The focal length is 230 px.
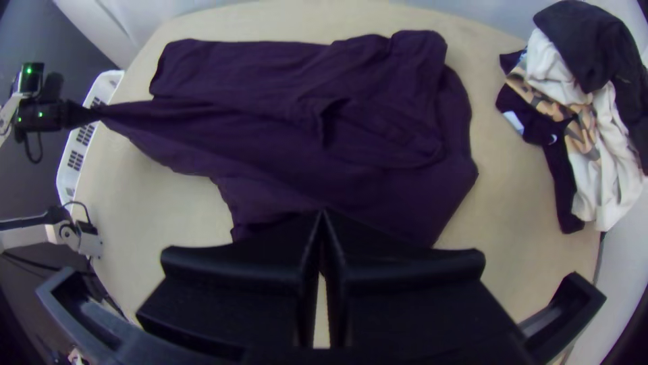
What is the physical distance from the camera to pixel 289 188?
0.806 ft

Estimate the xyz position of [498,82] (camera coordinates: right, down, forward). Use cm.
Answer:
(26.3, -10.9, 26.5)

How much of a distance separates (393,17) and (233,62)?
29.2 cm

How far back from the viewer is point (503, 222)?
20.4cm

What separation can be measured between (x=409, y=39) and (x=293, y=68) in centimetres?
16.8

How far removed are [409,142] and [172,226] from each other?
345 mm

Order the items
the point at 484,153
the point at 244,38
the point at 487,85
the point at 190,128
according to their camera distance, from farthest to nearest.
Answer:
1. the point at 244,38
2. the point at 190,128
3. the point at 487,85
4. the point at 484,153

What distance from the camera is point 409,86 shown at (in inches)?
10.02

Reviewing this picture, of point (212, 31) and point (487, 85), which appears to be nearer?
point (487, 85)

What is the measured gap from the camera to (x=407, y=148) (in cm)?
24.3

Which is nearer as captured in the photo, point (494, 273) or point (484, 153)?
point (494, 273)

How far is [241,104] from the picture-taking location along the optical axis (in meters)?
0.305

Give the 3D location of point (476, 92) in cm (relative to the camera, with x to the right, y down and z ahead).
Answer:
(21.4, -8.7, 26.7)

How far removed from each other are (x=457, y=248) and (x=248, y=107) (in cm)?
31.5

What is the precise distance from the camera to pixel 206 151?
0.281 m

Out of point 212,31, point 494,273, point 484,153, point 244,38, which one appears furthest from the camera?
point 212,31

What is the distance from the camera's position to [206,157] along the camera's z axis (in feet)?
0.870

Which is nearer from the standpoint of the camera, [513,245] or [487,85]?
[513,245]

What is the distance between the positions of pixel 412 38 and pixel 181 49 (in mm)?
447

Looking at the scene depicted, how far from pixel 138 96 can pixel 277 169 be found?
0.465 meters

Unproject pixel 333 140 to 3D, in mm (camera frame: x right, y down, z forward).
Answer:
(10, -16, 265)

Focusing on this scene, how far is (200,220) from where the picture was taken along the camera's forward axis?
276 millimetres

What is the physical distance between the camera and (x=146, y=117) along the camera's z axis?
0.295 metres
